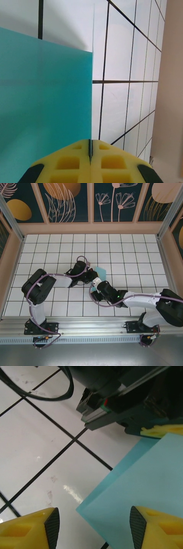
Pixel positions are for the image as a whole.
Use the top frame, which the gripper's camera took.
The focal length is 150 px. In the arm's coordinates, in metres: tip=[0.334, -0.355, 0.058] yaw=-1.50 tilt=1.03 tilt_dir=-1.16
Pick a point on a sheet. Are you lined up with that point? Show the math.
Sheet: at (32, 106)
Spot straight below the gripper: (39, 130)
Offset right in the picture ≈ -0.006 m
Offset up in the picture ≈ 0.020 m
Picture right, in the arm's axes = (cos(yaw), sin(yaw)) = (cos(-1.50), sin(-1.50)) = (0.071, -0.997)
Picture up, in the arm's axes = (-sin(yaw), cos(yaw)) = (0.997, 0.071)
Move = offset right × picture right + offset up × picture up = -0.006 × (0.071, -0.997) + 0.020 × (0.997, 0.071) = (0.020, 0.007) m
Target = tip + move = (0.334, -0.355) + (0.020, 0.007) = (0.354, -0.348) m
Distance to move = √(0.020² + 0.007²) = 0.021 m
Lined up (within 0.02 m)? 0.021 ≥ 0.02, so no
